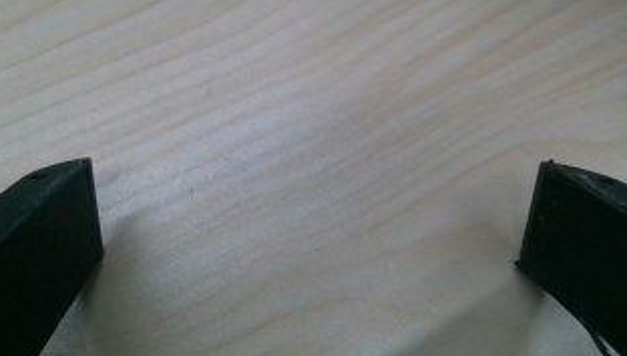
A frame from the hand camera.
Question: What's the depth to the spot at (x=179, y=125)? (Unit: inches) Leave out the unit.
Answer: 4.3

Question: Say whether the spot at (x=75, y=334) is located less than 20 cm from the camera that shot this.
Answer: yes

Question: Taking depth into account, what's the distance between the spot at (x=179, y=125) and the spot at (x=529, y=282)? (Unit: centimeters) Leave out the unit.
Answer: 8.9

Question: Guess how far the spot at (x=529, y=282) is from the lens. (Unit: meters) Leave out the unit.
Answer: 0.100

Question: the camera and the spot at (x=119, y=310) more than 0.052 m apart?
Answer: yes

